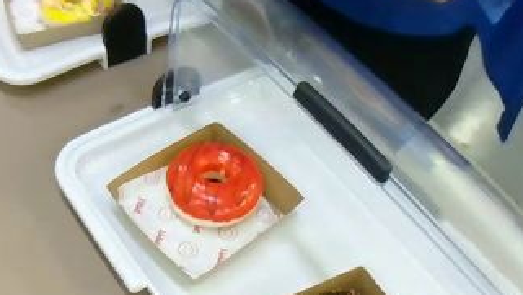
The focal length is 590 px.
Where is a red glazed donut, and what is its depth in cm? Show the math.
Position in the image: (214, 181)
Edges: (171, 198), (258, 169)
Span in the image = √((258 − 171)² + (198 − 169)²) = 92 px
Actual span ≈ 8.7 cm
Distance = focal length × actual span / span in the image = 590 × 8.7 / 92 = 55.8 cm
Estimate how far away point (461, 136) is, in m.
2.068
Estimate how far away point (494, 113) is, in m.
2.170
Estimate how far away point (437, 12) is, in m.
0.728
